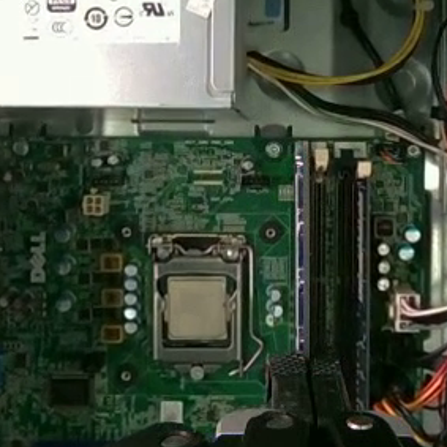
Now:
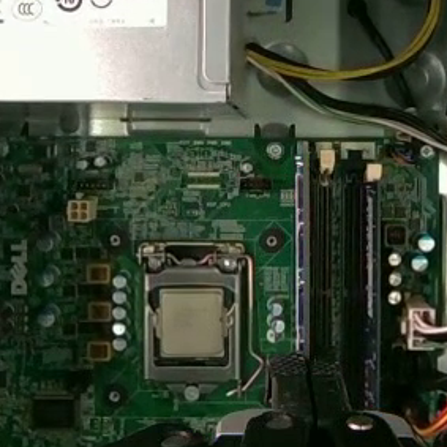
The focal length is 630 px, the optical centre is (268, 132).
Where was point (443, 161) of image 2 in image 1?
[428, 160]
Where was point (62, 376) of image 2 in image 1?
[77, 357]
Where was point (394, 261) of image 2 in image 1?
[383, 251]
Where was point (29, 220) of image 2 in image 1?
[47, 213]
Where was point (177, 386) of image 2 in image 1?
[183, 366]
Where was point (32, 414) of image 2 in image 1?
[50, 392]
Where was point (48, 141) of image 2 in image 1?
[64, 141]
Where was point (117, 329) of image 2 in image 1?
[129, 313]
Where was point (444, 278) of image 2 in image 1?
[430, 268]
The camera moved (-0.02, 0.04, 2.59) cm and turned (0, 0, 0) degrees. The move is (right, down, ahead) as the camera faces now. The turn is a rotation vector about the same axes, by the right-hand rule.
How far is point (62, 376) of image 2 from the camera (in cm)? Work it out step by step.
In image 1: (77, 357)
Lens distortion: small
Corrected for the turn = (77, 357) rotated by (0, 0, 0) degrees = (77, 357)
Disparity in y = 357 - 376 = -19 px
Pixels from centre = 357 - 132 = 225 px
Depth = (focal length * move down - pixels from centre * move ahead) / disparity = (630 * 0.04 - 225 * 2.59) / (-19) = (25.2 - 582.75) / (-19) = -557.55 / (-19) = 29.3 cm
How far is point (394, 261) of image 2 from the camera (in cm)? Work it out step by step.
In image 1: (383, 251)
Lens distortion: small
Corrected for the turn = (383, 251) rotated by (0, 0, 0) degrees = (383, 251)
Disparity in x = 383 - 394 = -11 px
Pixels from centre = 383 - 268 = 115 px
Depth = (focal length * move right - pixels from centre * move ahead) / disparity = (630 * (-0.02) - 115 * 2.59) / (-11) = (-12.6 - 297.85) / (-11) = -310.45 / (-11) = 28.2 cm
